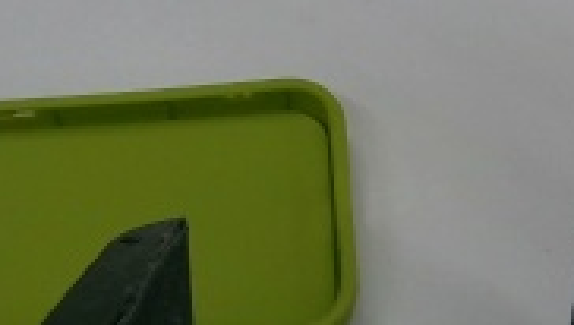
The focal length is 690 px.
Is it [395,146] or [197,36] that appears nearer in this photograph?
[395,146]

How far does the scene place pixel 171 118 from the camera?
0.199 m

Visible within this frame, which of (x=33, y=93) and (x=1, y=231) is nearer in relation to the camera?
(x=1, y=231)

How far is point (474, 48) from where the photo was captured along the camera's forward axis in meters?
0.207

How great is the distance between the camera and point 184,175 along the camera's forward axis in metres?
0.190

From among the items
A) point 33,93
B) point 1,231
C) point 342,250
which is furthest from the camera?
point 33,93

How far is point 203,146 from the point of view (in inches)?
7.62

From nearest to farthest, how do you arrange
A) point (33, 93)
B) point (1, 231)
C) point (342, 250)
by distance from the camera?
point (342, 250), point (1, 231), point (33, 93)

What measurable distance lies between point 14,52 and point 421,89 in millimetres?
130

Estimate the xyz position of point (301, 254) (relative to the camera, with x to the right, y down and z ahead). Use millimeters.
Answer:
(4, 23, 172)

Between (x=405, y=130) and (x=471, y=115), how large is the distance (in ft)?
0.064

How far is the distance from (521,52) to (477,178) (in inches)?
1.87

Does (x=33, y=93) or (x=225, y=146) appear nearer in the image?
(x=225, y=146)

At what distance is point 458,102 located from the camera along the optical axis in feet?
0.644

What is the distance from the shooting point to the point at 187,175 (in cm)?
18.9

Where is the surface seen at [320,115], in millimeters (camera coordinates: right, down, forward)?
(10, -13, 192)

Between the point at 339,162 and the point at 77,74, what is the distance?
0.092 meters

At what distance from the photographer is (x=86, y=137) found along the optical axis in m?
0.200

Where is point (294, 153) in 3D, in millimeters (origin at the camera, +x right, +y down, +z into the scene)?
(3, -2, 189)

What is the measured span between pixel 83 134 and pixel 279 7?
0.074 meters

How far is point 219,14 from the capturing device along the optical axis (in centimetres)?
22.8

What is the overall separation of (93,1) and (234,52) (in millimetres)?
55

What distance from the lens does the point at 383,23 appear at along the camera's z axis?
0.217m
